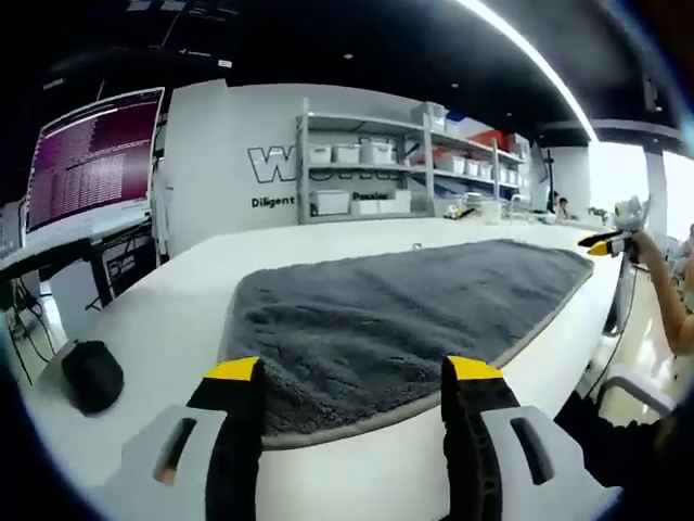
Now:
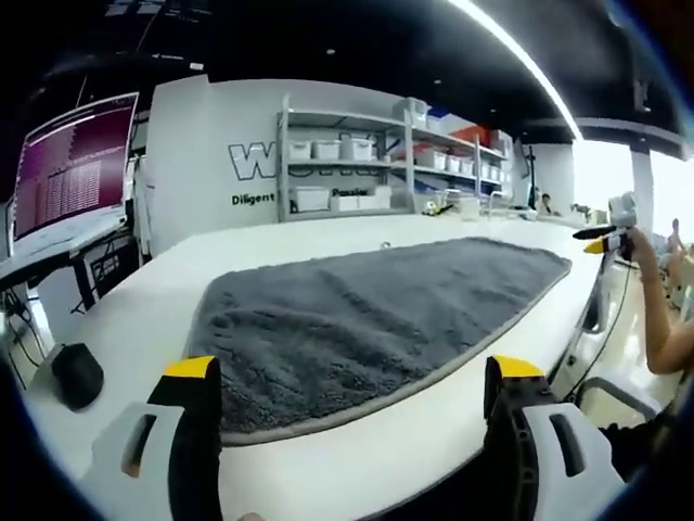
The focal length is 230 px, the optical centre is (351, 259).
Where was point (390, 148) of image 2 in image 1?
[410, 152]
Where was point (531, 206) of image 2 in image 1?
[550, 210]
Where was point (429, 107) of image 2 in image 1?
[447, 111]
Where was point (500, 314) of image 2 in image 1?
[539, 310]
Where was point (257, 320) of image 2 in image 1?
[301, 315]
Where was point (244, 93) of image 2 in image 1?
[263, 97]
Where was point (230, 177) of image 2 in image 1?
[249, 180]
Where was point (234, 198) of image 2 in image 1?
[254, 200]
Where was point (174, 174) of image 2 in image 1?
[193, 176]
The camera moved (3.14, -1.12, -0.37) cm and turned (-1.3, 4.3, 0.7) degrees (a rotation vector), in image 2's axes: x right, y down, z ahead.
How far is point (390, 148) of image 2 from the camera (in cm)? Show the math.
Same point in image 1: (410, 152)
Lens distortion: too large to triangulate
Depth ≈ 307.9 cm
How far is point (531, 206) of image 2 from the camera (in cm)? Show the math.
Same point in image 1: (550, 210)
Lens distortion: too large to triangulate
Depth ≈ 168.8 cm
